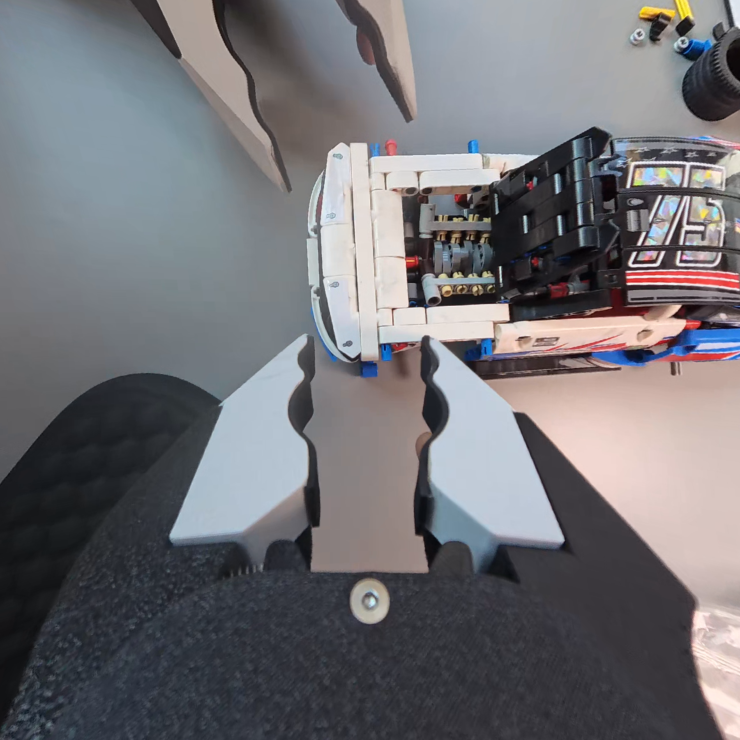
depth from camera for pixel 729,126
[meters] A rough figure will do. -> 0.22m
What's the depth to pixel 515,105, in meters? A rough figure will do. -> 0.21m
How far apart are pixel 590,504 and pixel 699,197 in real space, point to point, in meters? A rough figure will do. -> 0.16m
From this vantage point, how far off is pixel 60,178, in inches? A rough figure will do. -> 7in
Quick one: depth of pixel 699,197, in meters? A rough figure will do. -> 0.14m
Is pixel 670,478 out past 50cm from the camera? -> Nope
